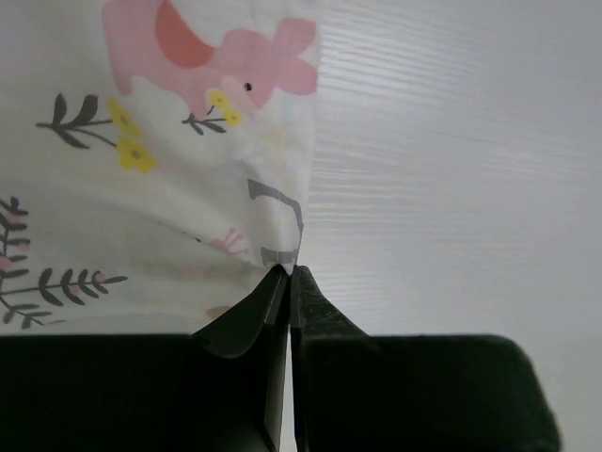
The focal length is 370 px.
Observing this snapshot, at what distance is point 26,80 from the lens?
0.14m

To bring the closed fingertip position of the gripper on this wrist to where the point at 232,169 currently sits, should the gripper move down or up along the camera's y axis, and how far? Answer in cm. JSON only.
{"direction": "up", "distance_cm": 4.1}

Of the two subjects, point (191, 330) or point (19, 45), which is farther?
point (191, 330)

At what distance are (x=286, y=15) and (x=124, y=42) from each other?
0.06 m

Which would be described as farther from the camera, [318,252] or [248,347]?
[318,252]

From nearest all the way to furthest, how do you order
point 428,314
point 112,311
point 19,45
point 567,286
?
point 19,45 → point 112,311 → point 428,314 → point 567,286

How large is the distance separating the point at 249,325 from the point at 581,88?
19.7 centimetres

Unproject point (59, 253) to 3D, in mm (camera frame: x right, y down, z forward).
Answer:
(-102, 9, 152)

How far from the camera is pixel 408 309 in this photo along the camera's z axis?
19.6cm

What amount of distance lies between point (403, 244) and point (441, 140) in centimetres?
5.1

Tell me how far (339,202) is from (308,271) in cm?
4.2

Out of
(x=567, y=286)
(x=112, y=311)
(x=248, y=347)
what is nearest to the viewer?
(x=248, y=347)

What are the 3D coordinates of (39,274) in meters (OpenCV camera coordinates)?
(-0.111, 0.018, 0.152)

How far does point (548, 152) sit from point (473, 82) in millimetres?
61

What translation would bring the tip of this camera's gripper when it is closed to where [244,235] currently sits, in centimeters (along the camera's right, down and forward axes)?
(-1.9, -1.4, 0.7)

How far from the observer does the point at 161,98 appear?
0.458ft

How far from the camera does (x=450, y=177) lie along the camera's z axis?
175 mm

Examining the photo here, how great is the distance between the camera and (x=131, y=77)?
0.14 meters

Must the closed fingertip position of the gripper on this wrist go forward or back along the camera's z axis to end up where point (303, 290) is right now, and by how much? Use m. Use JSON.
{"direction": "back", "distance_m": 0.039}

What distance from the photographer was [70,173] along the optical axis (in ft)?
0.48

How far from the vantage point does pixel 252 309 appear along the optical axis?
0.312 ft

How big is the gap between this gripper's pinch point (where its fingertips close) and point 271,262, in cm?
1.3

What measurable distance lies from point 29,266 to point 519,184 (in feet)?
0.76

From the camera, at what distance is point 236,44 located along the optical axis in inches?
5.46

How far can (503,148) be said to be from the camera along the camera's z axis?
17.7cm

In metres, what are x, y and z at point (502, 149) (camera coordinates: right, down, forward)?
(0.097, -0.040, 0.177)

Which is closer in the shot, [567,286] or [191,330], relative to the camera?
[191,330]
